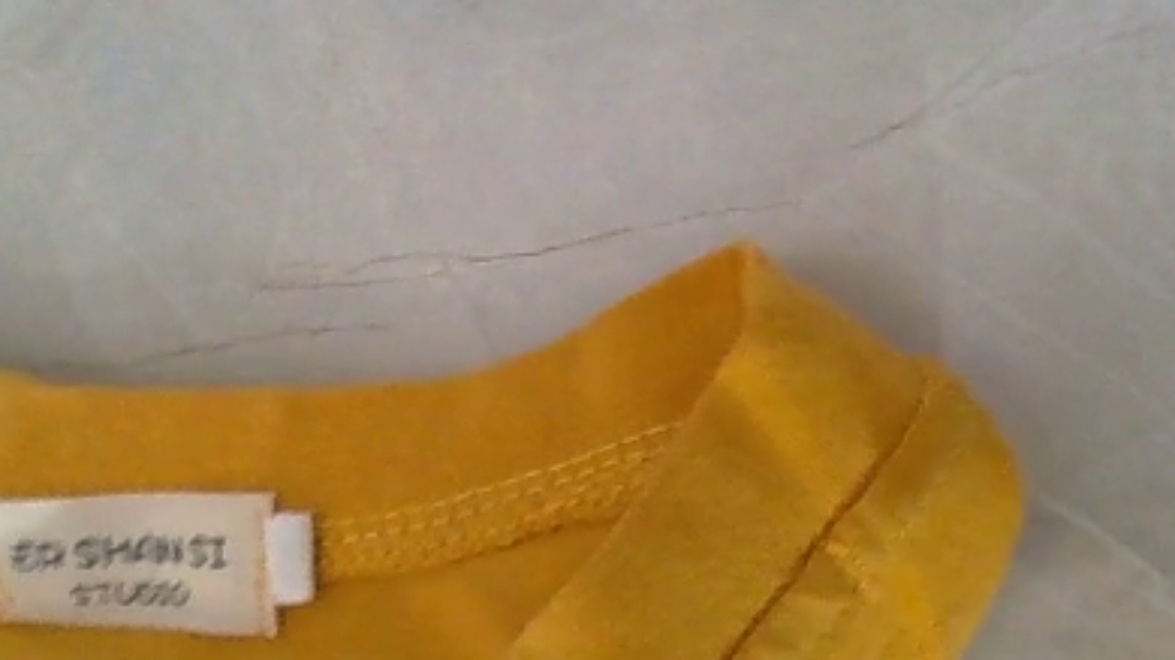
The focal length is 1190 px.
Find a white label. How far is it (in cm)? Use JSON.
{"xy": [128, 562], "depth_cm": 14.4}
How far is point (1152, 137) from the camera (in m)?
0.115
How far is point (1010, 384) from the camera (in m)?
0.123
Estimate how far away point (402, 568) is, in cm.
13.9
